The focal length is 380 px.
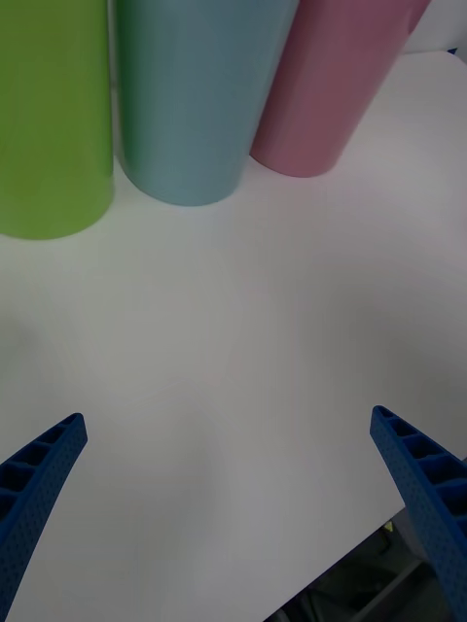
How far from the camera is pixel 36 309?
347 millimetres

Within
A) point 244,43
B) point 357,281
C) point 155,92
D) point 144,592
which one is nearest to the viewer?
point 144,592

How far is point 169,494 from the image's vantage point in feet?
0.926

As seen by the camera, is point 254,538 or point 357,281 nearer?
point 254,538

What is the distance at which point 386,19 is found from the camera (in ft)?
1.120

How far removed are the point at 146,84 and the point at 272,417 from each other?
0.309m

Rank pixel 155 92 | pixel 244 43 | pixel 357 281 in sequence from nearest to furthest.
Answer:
pixel 244 43
pixel 155 92
pixel 357 281

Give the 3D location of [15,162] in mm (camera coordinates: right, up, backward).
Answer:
(-172, 119, -301)

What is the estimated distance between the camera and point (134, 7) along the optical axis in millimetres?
284

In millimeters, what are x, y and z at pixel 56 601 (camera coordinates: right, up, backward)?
(-110, -181, -238)

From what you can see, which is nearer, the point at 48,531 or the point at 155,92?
the point at 48,531

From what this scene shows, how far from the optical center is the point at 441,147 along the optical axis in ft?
2.057

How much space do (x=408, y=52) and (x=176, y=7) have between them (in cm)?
73.8

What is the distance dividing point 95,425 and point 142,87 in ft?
0.951

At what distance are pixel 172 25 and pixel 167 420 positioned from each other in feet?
0.988

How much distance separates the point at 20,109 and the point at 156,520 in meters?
0.305

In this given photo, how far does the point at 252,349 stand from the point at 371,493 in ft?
0.512

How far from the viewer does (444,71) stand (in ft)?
2.575

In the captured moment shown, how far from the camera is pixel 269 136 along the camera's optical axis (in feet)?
1.541

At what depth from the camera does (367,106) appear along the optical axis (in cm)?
44.9

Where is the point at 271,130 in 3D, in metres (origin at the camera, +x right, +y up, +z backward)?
(0.048, 0.221, -0.462)

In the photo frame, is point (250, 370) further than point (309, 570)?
Yes

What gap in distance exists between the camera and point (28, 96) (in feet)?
0.849
